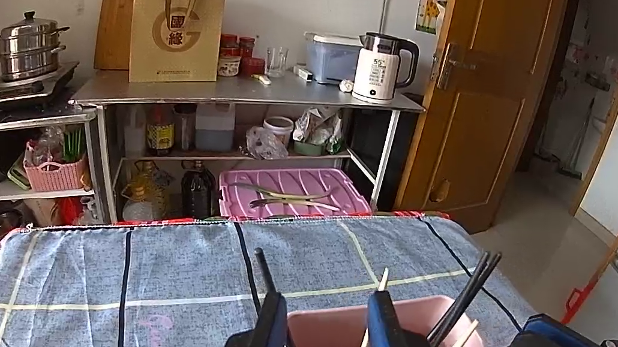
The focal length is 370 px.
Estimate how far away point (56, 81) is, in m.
0.870
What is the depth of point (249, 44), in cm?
136.0
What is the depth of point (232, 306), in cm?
41.0
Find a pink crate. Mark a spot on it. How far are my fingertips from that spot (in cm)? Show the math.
Where the fingertips would meet: at (323, 304), depth ≈ 13.1 cm
Pink crate: at (281, 181), depth ≈ 146.2 cm
Ahead = object depth - fingertip depth = 146.2 - 13.1 = 133.1 cm
Right of the fingertips ≈ -17.0 cm
Down from the fingertips ≈ -14.1 cm
Total distance = sqrt(ahead^2 + right^2 + down^2) = sqrt(133.1^2 + (-17.0)^2 + (-14.1)^2) = 134.9 cm
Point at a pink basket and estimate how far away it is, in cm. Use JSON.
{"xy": [51, 175], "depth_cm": 92.7}
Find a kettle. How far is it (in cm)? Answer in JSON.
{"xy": [378, 65], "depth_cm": 115.5}
